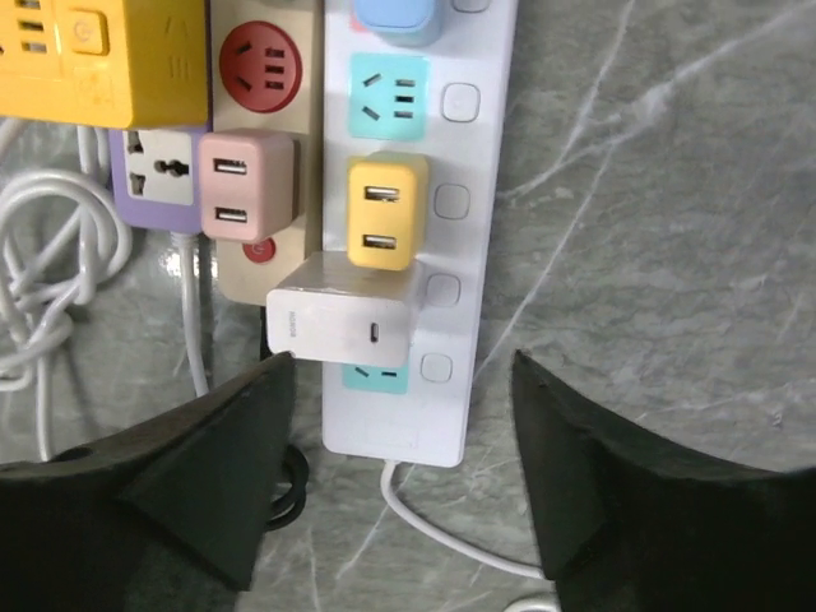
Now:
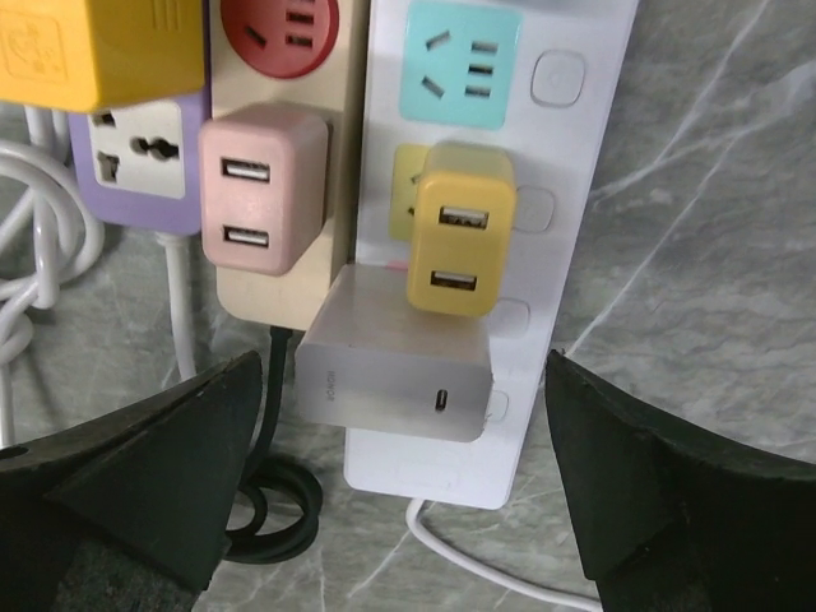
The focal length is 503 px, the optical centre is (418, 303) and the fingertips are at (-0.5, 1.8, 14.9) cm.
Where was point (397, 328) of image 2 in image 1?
[345, 282]
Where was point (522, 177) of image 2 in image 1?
[441, 176]
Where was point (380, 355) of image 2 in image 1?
[327, 296]
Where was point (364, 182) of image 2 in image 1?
[325, 188]
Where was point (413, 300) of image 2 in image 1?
[352, 258]
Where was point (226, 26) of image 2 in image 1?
[223, 77]
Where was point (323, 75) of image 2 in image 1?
[292, 108]
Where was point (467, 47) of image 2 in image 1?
[393, 84]
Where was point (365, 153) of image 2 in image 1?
[325, 165]
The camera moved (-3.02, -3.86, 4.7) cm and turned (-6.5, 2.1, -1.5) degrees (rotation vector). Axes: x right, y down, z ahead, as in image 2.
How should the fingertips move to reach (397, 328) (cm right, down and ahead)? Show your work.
Same point in image 1: (345, 282)
Lens distortion: small
Corrected for the turn = (345, 282) rotated by (6.5, -2.1, 1.5) degrees = (326, 222)
Parallax in y = 222 - 328 = -106 px
Pixels from centre = 222 - 303 = -81 px
Depth = (focal length * move down - pixels from centre * move ahead) / parallax = (503 * (-3.86) - (-81) * 4.7) / (-106) = (-1941.58 - (-380.7)) / (-106) = -1560.88 / (-106) = 14.7 cm
Right of the camera = (x - centre x) * depth / focal length = (397 - 418) * 14.7 / 503 = -0.6 cm
Down from the camera = (y - centre y) * depth / focal length = (328 - 303) * 14.7 / 503 = 0.7 cm
From the fingertips = (right, down, depth) - fingertips = (-0.6, 0.7, 14.7) - (-0.5, 1.8, 14.9) = (-0.1, -1.1, -0.2) cm
Would closing now pinch that exact spot? maybe
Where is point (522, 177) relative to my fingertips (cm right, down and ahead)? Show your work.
Same point in image 1: (441, 176)
Lens distortion: small
Corrected for the turn = (441, 176) rotated by (6.5, -2.1, 1.5) degrees = (427, 114)
Parallax in x = 427 - 522 = -95 px
Pixels from centre = 427 - 418 = 9 px
Depth = (focal length * move right - pixels from centre * move ahead) / parallax = (503 * (-3.02) - 9 * 4.7) / (-95) = (-1519.06 - 42.3) / (-95) = -1561.36 / (-95) = 16.4 cm
Right of the camera = (x - centre x) * depth / focal length = (522 - 418) * 16.4 / 503 = 3.4 cm
Down from the camera = (y - centre y) * depth / focal length = (177 - 303) * 16.4 / 503 = -4.1 cm
From the fingertips = (right, down, depth) - fingertips = (3.4, -4.1, 16.4) - (-0.5, 1.8, 14.9) = (3.9, -5.9, 1.5) cm
Would closing now pinch that exact spot? no
